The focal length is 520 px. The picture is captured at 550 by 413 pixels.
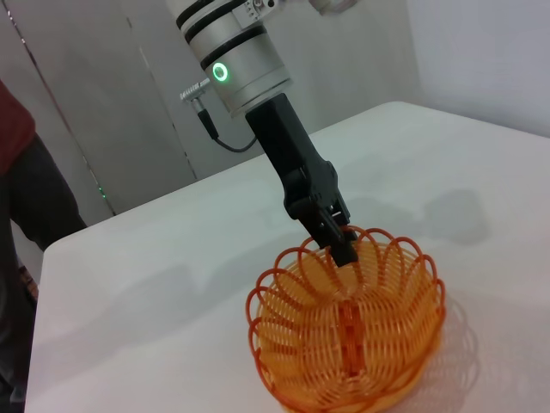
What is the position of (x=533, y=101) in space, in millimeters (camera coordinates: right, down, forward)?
(307, -129, 639)

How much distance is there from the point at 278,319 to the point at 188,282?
0.19 meters

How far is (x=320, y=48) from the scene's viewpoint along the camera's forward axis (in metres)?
1.26

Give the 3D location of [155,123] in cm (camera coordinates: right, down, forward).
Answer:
(-48.1, -32.7, 201.5)

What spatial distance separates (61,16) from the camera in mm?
1778

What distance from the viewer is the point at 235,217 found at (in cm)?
66.0

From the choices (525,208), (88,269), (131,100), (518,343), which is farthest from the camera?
(131,100)

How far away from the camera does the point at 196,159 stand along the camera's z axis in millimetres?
2105

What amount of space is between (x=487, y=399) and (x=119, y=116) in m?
1.86

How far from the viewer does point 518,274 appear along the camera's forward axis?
429 mm

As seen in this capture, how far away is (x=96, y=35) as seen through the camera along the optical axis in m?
1.83

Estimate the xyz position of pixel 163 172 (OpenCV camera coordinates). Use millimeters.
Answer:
(-474, -145, 2110)

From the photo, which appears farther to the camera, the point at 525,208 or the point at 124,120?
the point at 124,120

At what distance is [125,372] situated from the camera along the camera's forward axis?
0.45 m

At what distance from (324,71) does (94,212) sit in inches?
49.07

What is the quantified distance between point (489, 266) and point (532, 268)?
3.3cm

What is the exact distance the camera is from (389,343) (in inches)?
14.03

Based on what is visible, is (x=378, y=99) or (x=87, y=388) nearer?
(x=87, y=388)

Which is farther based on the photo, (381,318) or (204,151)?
(204,151)

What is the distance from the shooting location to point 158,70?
6.307 ft

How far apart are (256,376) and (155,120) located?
173.5 cm

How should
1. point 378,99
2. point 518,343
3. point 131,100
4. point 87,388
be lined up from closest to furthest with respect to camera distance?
1. point 518,343
2. point 87,388
3. point 378,99
4. point 131,100

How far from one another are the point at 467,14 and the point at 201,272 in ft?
1.55
